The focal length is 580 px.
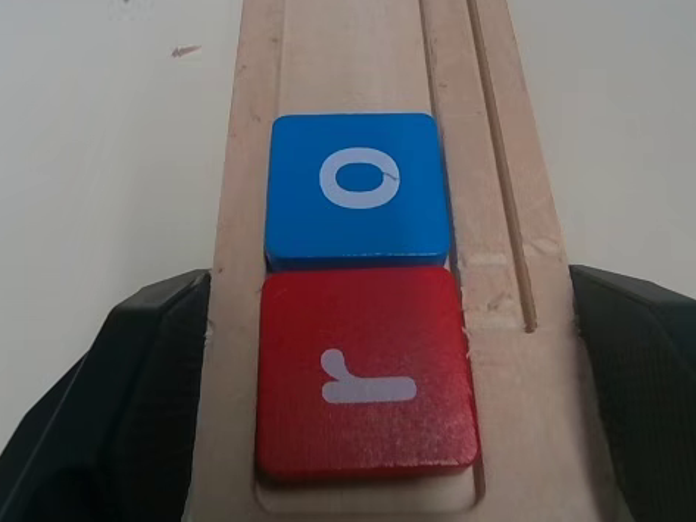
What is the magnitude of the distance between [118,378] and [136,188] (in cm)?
6.5

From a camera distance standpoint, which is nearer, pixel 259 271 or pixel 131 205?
pixel 259 271

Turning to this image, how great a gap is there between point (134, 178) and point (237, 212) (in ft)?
0.110

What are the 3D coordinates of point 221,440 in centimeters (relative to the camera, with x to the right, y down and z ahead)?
(-1.8, 2.6, 8.6)

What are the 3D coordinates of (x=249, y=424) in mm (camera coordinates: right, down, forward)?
(-15, 24, 87)

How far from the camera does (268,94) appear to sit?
4.83 inches

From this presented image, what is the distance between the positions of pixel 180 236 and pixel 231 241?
2.0 centimetres

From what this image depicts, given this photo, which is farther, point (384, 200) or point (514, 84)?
point (514, 84)

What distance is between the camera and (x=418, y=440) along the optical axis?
8.2 centimetres

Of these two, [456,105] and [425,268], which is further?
[456,105]

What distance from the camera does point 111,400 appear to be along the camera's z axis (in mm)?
67

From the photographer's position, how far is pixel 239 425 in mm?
87

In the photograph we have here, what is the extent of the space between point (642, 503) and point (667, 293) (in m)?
0.029

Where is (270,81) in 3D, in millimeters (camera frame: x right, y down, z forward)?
(-17, -39, 125)

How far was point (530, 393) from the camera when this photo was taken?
0.090 meters

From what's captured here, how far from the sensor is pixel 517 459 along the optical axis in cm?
8.5

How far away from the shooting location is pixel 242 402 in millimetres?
89

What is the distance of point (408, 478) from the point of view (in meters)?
0.083

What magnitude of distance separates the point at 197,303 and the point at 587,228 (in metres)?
0.077

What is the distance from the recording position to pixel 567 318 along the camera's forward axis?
9.6cm

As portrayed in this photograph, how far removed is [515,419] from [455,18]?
0.094 meters
